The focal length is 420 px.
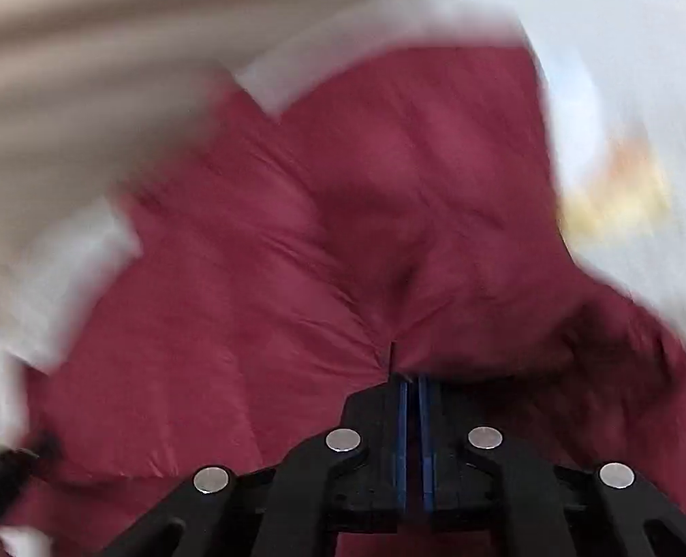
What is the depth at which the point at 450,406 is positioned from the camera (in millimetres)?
93

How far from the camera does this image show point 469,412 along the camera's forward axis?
8.9 centimetres

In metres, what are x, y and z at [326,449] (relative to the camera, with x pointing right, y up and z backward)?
(-0.004, -0.034, -0.079)

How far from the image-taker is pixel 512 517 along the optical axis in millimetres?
54

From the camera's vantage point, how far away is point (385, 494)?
0.07 metres

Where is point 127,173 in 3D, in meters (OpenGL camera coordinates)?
(-0.246, 0.111, -0.416)

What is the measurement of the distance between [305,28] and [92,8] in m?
0.22

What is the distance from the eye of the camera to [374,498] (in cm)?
6.9

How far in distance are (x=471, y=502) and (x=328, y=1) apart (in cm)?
37.9

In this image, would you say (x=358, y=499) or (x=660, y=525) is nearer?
(x=660, y=525)

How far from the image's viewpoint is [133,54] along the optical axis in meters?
0.34

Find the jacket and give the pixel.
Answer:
(285, 272)

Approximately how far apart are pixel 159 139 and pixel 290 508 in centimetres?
42.0

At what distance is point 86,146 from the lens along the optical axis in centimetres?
39.0

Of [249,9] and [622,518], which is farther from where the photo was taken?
[249,9]

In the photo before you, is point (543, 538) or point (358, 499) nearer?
point (543, 538)

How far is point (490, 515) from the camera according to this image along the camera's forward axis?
63 mm

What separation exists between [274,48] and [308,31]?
0.119ft
